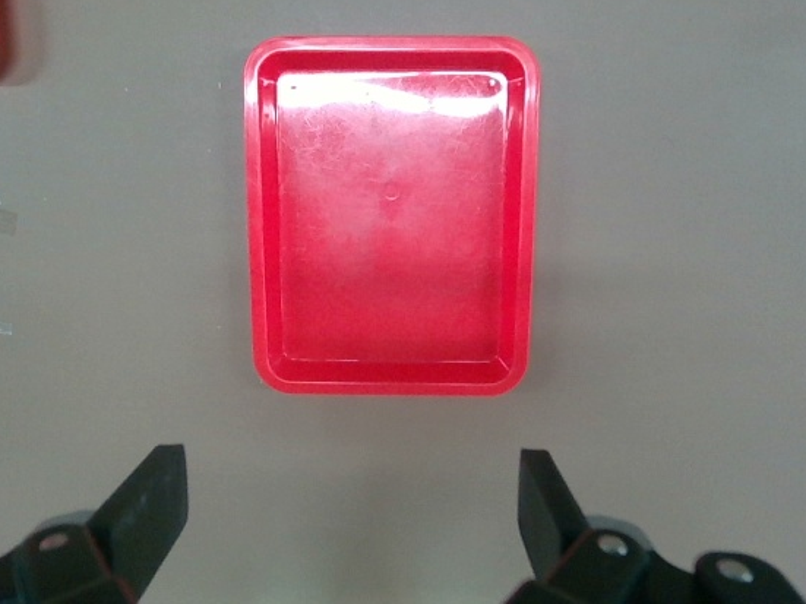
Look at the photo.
For a straight-on approach to the red tray near (394,146), shift the end effector 13 mm right and 118 mm up.
Counting only the direction the gripper points, the red tray near (394,146) is ahead of the jaw tips by 393 mm.
